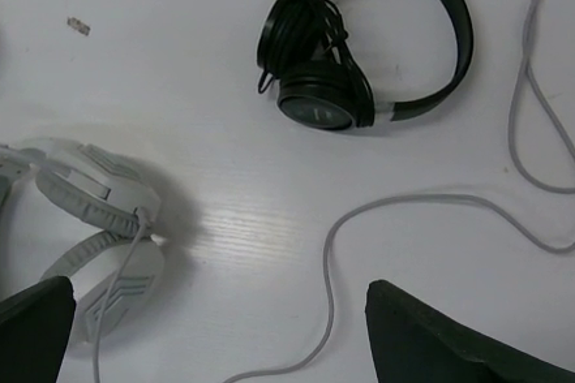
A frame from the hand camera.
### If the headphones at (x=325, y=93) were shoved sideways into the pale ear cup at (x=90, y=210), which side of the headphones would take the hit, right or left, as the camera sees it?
left

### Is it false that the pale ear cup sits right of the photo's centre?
yes

